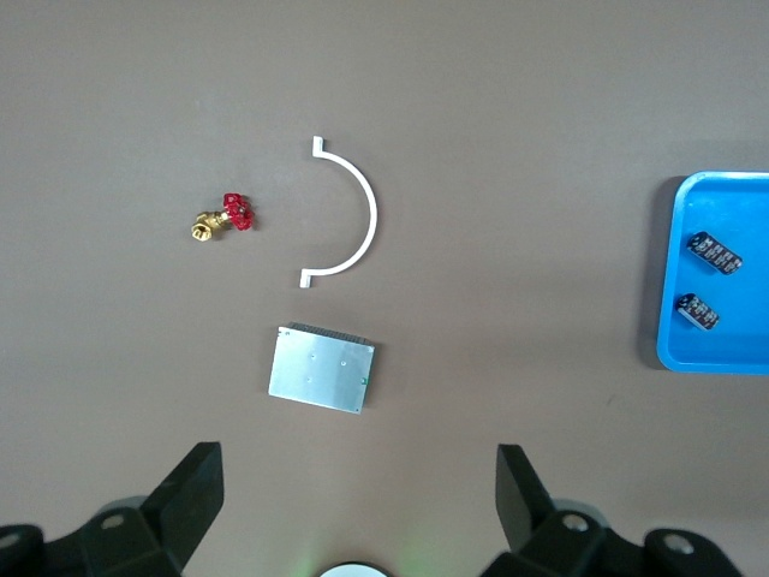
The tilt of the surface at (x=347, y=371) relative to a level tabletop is 1°.
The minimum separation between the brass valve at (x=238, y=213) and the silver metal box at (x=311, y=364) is 14cm.
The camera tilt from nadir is 9°.
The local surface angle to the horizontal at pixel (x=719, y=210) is 1°.
